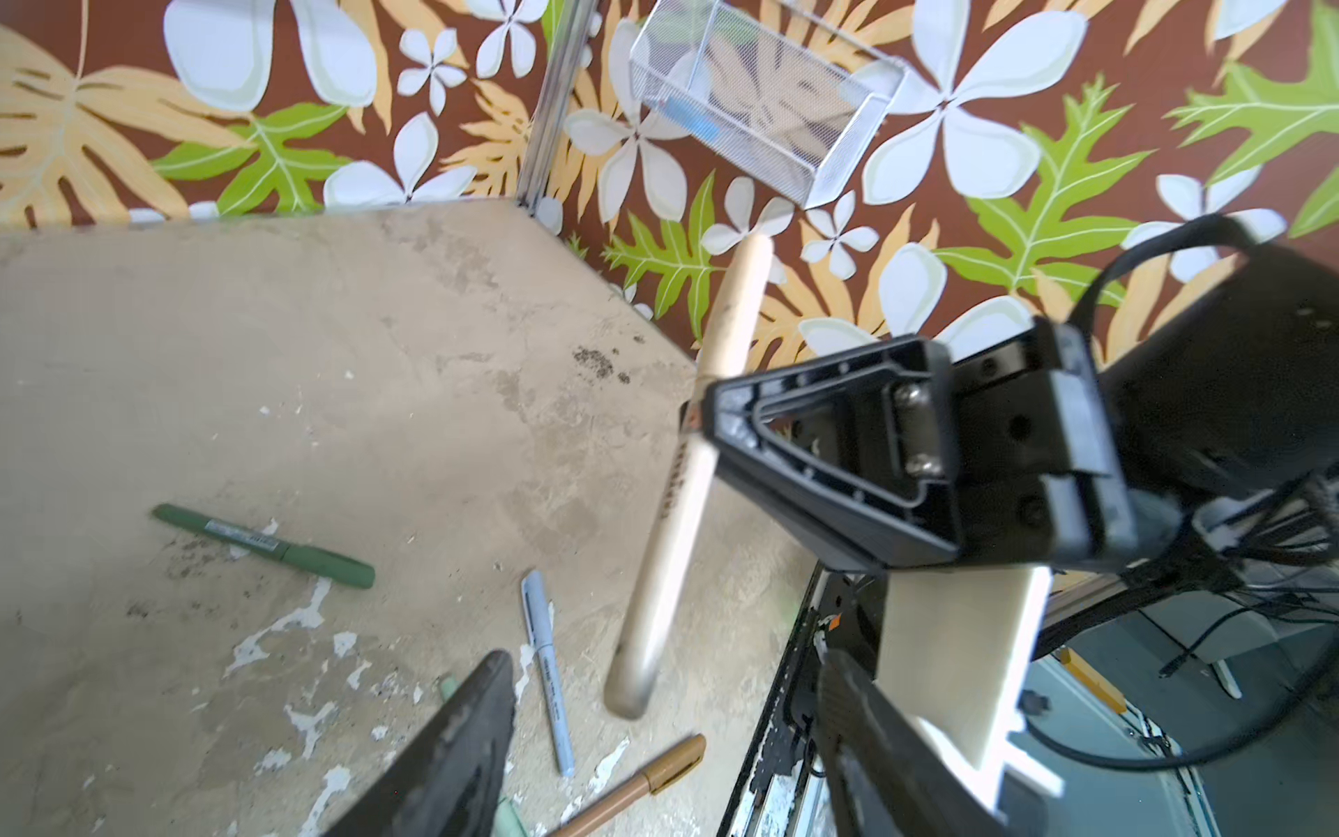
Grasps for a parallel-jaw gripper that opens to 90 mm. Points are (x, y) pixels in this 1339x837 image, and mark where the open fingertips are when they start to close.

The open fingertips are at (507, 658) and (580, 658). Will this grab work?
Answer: Yes

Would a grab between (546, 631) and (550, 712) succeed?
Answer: No

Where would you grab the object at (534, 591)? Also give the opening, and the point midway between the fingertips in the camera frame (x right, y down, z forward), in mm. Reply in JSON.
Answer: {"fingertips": [[526, 674], [568, 659]], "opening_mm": 34, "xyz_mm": [-91, 181, 360]}

